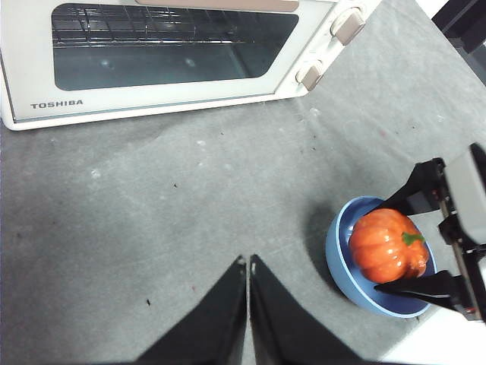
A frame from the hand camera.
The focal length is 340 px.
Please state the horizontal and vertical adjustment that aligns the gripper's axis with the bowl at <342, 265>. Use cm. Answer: 9.5cm to the right; 13.2cm down
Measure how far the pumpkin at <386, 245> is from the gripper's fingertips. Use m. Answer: 0.265m
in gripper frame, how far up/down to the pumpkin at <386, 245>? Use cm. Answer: 10.9cm down
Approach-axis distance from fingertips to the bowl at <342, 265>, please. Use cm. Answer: 19.6cm
